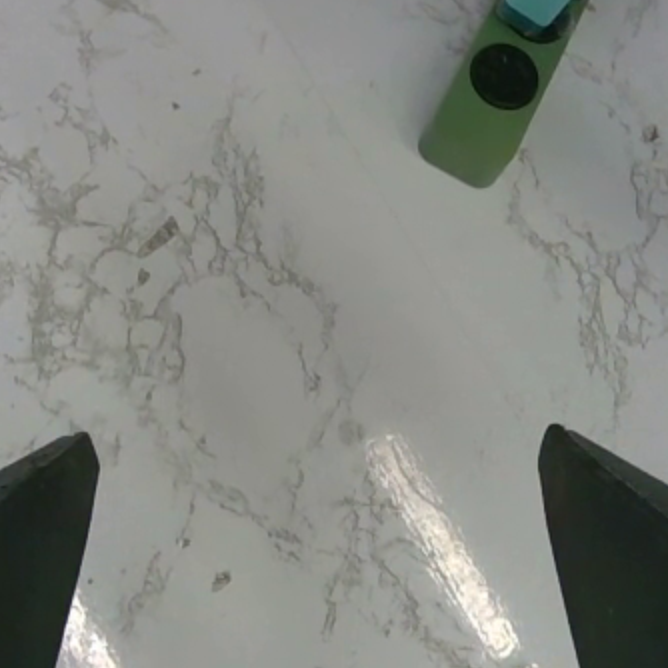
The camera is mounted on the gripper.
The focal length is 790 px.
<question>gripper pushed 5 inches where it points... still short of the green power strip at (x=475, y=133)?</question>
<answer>Yep</answer>
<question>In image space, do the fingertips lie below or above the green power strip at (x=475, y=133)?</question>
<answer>Below</answer>
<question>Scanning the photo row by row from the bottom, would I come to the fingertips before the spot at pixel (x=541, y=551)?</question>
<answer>Nope</answer>
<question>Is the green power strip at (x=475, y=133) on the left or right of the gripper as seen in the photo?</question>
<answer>Right</answer>
